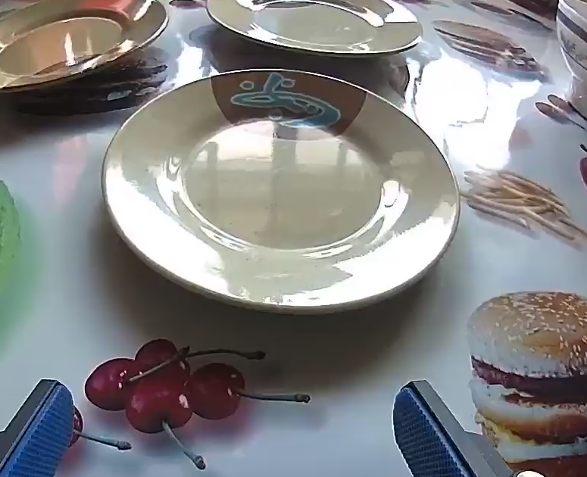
ok so pixel (573, 388) and pixel (576, 133), which one is further away from the camera in this shot
Reply in plain English.
Pixel (576, 133) sits farther back.
Compute the depth of pixel (498, 151) in camera coordinates. Roughly is fine. Reply in plain English.
About 9 in.
what depth is pixel (337, 19) at
Roughly is fine. Reply in plain English.
Close to 12 in.
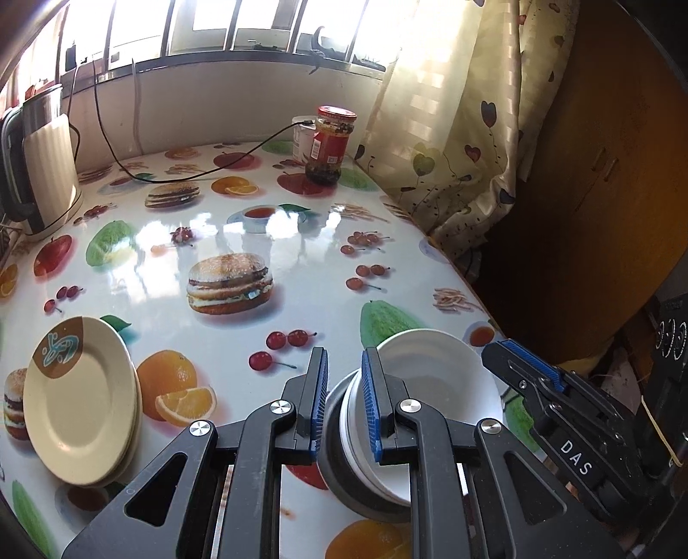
ok so pixel (354, 116) and pixel (287, 69), which one is further away from the camera in this shot
Reply in plain English.
Pixel (287, 69) sits farther back.
Compute the depth of pixel (301, 160) in camera coordinates. Roughly is fine. Reply in plain English.
About 19 in.
what depth is pixel (452, 229) at
Roughly is fine. Reply in plain English.
Close to 22 in.
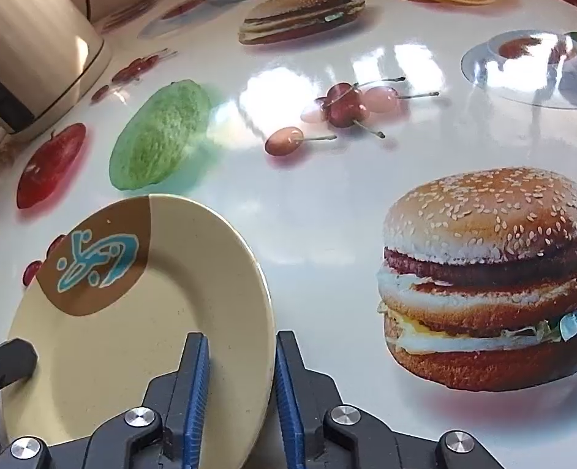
ok so pixel (21, 273) and pixel (233, 209), which one is further away from the camera in this shot
Reply in plain English.
Pixel (21, 273) sits farther back.
Compute the depth of pixel (285, 97) in camera coordinates. Roughly is fine. Reply in plain English.
About 8 in.
what depth is pixel (264, 199) at
Roughly is fine. Reply in plain English.
Close to 6 in.
